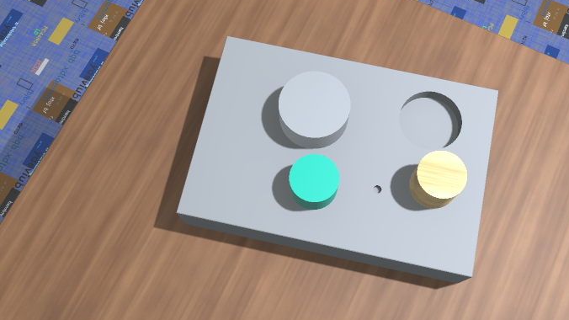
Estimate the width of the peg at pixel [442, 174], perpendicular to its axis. ~3.4cm
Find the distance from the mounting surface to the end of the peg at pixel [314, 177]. ~2.1cm
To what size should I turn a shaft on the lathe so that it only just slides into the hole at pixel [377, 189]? ~0.6cm
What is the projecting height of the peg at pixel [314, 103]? ~2.2cm
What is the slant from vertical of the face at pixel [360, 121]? ~90°
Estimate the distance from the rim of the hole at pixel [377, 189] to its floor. ~0.4cm
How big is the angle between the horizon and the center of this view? ~71°
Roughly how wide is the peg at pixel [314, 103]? ~5.1cm
